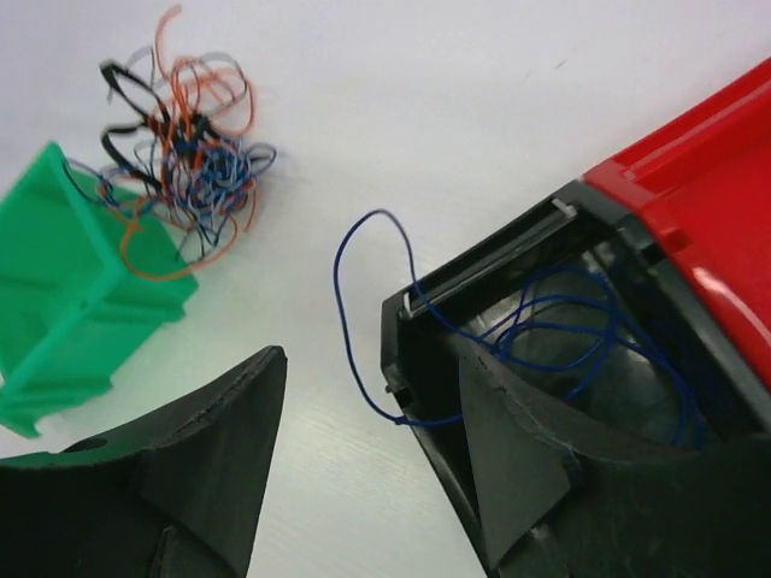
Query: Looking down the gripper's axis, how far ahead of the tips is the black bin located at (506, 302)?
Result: 8.3 cm.
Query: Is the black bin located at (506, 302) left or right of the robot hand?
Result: Right.
